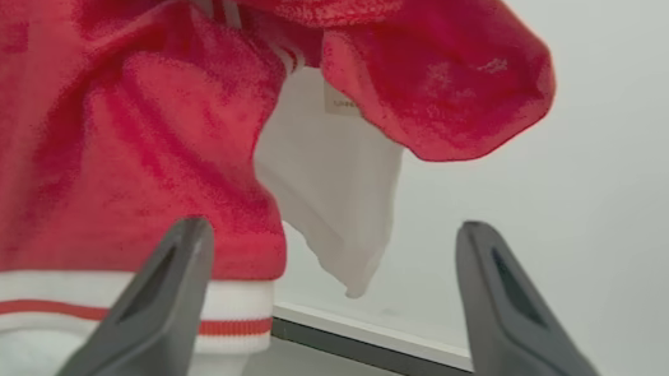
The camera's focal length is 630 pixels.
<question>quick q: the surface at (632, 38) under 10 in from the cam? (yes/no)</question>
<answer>No</answer>
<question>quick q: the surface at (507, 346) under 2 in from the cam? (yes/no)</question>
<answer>No</answer>
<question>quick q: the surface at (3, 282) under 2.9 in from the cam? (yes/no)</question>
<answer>No</answer>
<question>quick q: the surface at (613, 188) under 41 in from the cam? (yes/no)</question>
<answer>Yes</answer>
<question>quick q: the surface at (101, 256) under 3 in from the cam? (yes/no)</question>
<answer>No</answer>
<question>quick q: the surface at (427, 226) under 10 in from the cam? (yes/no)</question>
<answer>No</answer>
